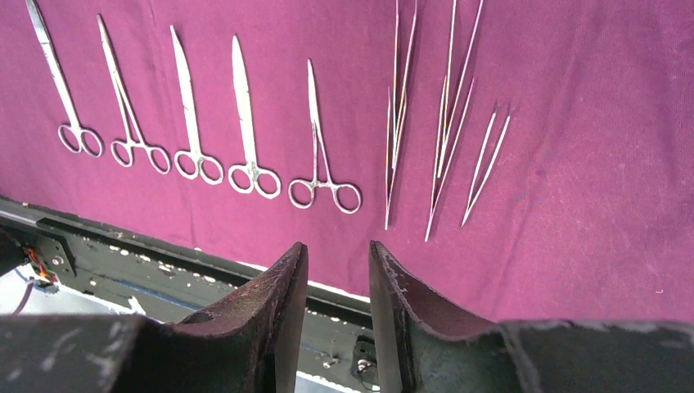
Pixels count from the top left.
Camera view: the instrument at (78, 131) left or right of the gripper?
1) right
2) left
2) left
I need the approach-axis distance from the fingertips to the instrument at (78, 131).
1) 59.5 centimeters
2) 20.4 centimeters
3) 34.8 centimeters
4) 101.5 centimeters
2) 20.4 centimeters
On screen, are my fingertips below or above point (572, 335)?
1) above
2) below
1) above
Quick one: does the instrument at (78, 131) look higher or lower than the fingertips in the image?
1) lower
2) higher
2) higher
